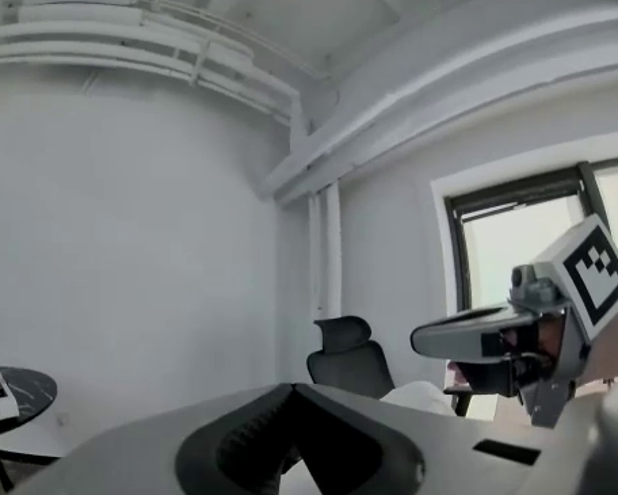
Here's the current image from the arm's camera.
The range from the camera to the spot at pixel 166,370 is 0.98 m.
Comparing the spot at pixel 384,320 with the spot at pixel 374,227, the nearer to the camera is the spot at pixel 384,320.
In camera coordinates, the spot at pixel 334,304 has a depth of 1.34 m.
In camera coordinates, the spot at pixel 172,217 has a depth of 1.26 m.
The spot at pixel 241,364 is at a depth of 1.32 m.
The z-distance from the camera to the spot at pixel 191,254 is 1.30 m.
